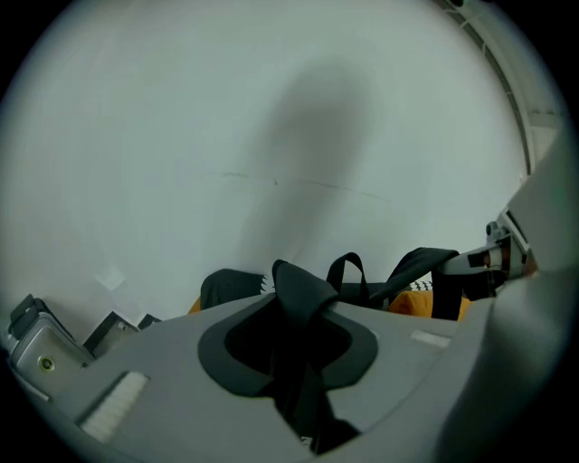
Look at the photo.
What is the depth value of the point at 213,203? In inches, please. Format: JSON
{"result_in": 13.4}
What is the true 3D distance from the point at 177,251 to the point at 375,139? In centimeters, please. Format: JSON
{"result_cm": 69.8}
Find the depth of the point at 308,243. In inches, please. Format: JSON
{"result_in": 15.4}
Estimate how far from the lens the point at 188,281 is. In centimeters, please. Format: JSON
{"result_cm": 43.7}
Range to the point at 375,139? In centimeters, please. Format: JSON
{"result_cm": 29.1}
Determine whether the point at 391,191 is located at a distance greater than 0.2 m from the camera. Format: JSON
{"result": true}
